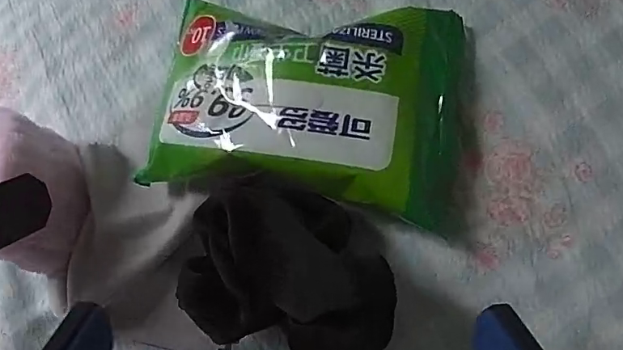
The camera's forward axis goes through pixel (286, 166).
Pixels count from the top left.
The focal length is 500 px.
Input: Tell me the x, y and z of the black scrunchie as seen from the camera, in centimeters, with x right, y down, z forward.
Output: (-0.4, 2.3, 13.3)
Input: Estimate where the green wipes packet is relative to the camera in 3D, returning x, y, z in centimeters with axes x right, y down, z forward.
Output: (1.9, -2.0, 14.5)
